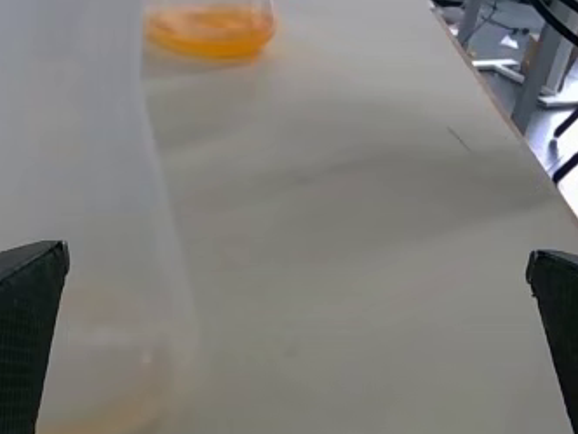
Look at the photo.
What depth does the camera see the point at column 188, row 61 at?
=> 44.0 cm
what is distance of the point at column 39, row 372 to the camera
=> 8.6 cm
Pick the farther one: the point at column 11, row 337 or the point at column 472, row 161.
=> the point at column 472, row 161
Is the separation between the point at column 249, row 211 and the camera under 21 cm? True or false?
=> false
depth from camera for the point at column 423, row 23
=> 61.4 cm
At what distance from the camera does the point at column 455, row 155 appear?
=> 38.3 cm
